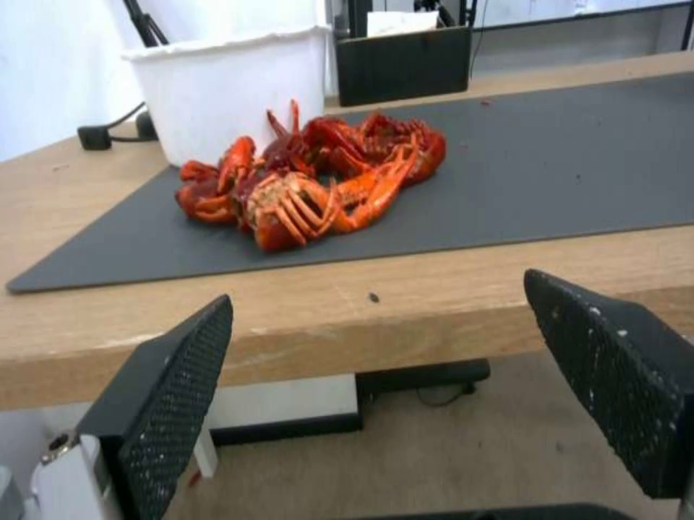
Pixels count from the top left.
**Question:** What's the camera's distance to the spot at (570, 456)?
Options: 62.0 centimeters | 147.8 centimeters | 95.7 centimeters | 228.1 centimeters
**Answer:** 95.7 centimeters

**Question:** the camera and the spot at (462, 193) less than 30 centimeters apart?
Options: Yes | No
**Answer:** Yes

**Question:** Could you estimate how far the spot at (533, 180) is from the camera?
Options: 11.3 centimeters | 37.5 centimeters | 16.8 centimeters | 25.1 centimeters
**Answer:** 25.1 centimeters

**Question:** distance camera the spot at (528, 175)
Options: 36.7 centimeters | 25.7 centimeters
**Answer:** 25.7 centimeters

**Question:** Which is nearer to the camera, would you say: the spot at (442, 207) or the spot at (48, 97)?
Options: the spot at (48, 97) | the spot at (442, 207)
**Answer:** the spot at (442, 207)

